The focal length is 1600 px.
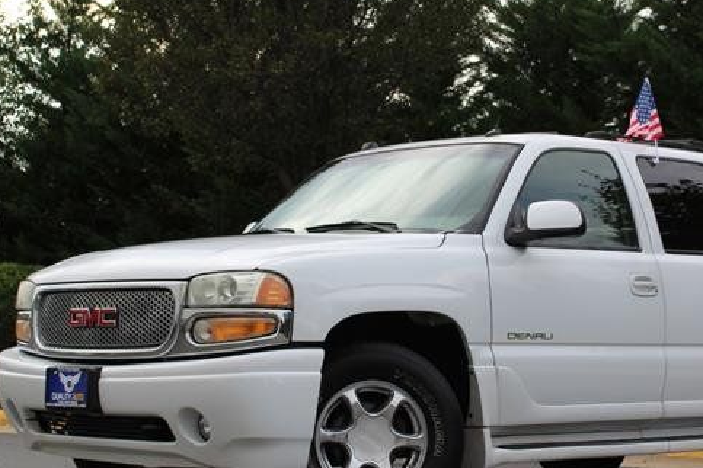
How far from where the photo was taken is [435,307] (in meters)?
7.25

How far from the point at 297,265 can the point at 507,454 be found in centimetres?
140

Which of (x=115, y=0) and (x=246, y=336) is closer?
(x=246, y=336)

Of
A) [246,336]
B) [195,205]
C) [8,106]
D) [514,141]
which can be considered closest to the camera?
[246,336]

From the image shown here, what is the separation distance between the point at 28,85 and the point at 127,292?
30.9m

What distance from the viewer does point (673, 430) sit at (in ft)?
27.2

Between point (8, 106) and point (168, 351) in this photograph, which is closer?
point (168, 351)

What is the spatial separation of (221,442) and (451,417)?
107 centimetres

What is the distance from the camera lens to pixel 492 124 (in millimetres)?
24641

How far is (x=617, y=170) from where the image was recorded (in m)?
8.48

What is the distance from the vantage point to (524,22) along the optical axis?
24950 mm

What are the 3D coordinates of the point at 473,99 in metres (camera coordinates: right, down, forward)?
(1.96, -2.16, 25.45)

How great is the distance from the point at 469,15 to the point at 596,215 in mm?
11505

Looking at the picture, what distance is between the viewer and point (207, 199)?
94.4 feet

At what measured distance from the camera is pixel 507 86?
79.6 feet

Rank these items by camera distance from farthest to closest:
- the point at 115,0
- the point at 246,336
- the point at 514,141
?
the point at 115,0, the point at 514,141, the point at 246,336

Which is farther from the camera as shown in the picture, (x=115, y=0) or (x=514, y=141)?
(x=115, y=0)

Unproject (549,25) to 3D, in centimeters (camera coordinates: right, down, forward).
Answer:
(308, -326, 2468)

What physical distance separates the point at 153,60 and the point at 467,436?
41.2ft

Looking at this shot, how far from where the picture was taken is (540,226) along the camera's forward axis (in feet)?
24.6

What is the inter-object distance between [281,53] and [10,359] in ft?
37.0

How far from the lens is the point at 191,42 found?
18954 mm

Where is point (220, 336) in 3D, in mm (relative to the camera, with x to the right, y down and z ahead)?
(-561, 439, 6906)
